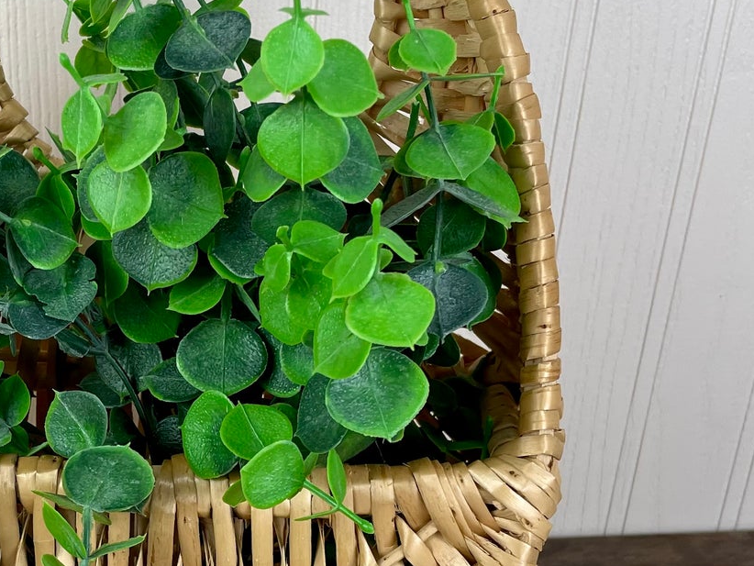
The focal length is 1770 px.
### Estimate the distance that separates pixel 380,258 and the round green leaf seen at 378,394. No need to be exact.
4 centimeters

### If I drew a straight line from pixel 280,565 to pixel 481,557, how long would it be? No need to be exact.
Somewhere around 6 centimeters.

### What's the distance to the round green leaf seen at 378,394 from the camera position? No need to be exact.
It's 45 centimeters away.

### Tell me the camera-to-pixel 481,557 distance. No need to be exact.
I'd say 51 centimeters.

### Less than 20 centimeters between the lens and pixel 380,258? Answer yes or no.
No

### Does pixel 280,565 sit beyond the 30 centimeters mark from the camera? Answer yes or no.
Yes

